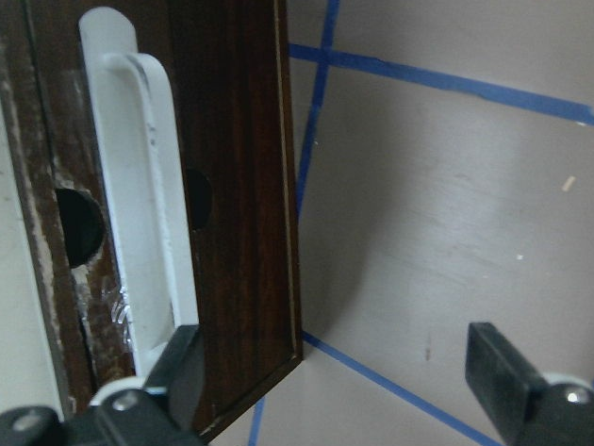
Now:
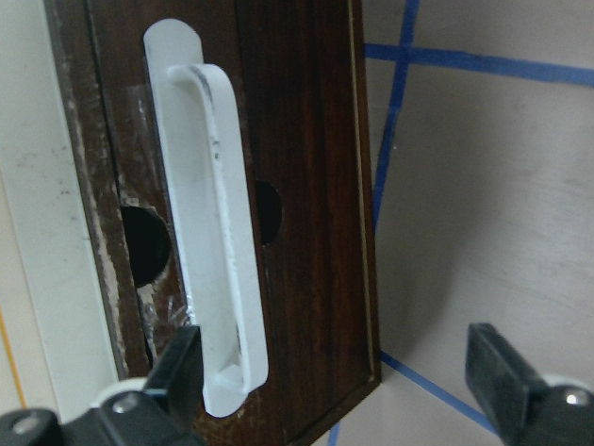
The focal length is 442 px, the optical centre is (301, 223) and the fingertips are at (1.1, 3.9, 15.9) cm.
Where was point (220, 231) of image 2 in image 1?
[155, 214]
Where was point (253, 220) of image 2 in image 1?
[186, 204]
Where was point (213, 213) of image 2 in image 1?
[148, 197]
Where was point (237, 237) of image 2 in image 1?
[172, 220]
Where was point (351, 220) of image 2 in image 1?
[276, 208]
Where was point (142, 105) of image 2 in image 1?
[78, 89]
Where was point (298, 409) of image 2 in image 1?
[226, 384]
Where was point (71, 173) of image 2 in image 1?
[4, 154]
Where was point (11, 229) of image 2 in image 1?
out of view
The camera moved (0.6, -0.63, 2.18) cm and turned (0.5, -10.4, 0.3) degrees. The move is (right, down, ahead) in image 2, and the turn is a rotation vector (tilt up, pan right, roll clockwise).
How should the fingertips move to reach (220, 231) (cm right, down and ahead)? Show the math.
Match in image 1: (155, 214)
Lens distortion: small
Corrected for the turn = (155, 214) rotated by (-0.5, 10.4, -0.3) degrees = (240, 219)
Shift in x = 240 − 220 = 20 px
Pixels from centre = 240 − 301 = -61 px
Depth = (focal length × move right − pixels from centre × move ahead) ÷ shift = (442 × 0.6 − (-61) × 2.18) ÷ 20 = (265.2 − (-132.98)) ÷ 20 = 398.18 ÷ 20 = 19.9 cm
Right of the camera = (x − centre x) × depth ÷ focal length = (220 − 301) × 19.9 ÷ 442 = -3.6 cm
Down from the camera = (y − centre y) × depth ÷ focal length = (231 − 223) × 19.9 ÷ 442 = 0.4 cm
From the fingertips = (right, down, depth) − fingertips = (-3.6, 0.4, 19.9) − (1.1, 3.9, 15.9) = (-4.7, -3.5, 4.0) cm
Between the fingers? no
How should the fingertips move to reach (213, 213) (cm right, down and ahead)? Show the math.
Match in image 1: (148, 197)
Lens distortion: small
Corrected for the turn = (148, 197) rotated by (-0.5, 10.4, -0.3) degrees = (233, 202)
Shift in x = 233 − 213 = 20 px
Pixels from centre = 233 − 301 = -68 px
Depth = (focal length × move right − pixels from centre × move ahead) ÷ shift = (442 × 0.6 − (-68) × 2.18) ÷ 20 = (265.2 − (-148.24)) ÷ 20 = 413.44 ÷ 20 = 20.7 cm
Right of the camera = (x − centre x) × depth ÷ focal length = (213 − 301) × 20.7 ÷ 442 = -4.1 cm
Down from the camera = (y − centre y) × depth ÷ focal length = (213 − 223) × 20.7 ÷ 442 = -0.5 cm
From the fingertips = (right, down, depth) − fingertips = (-4.1, -0.5, 20.7) − (1.1, 3.9, 15.9) = (-5.2, -4.4, 4.8) cm
Between the fingers? no
